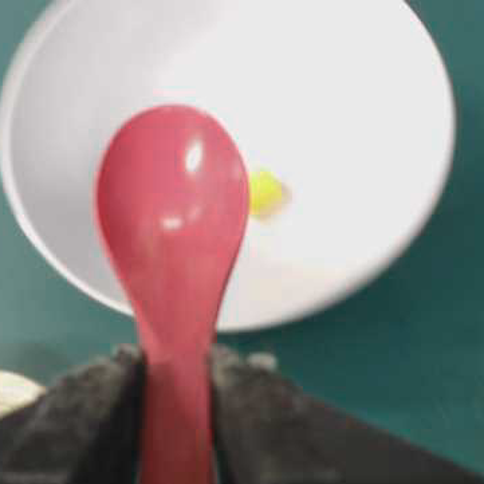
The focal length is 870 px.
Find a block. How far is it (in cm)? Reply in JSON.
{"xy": [268, 193], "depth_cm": 33.5}
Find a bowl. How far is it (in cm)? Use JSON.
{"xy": [357, 122], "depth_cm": 33.8}
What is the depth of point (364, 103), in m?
0.336
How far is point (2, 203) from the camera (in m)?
0.369
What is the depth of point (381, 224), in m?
0.299
